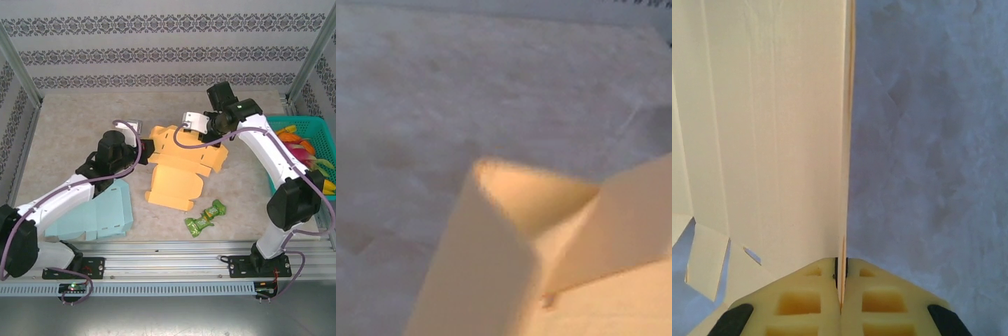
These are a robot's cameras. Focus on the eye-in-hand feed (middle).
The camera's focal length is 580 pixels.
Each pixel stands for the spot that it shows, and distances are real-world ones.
I'd like to know the distance between pixel <377, 140> and pixel <466, 18>. -> ~8.6 inches
Can you tell me whether pixel <576, 210> or pixel <466, 18> is closer to the camera? -> Pixel <576, 210>, by the look of it.
quick q: pixel <452, 288> farther from cam than pixel <377, 140>? Write 1 for yes and 0 for no. -> 0
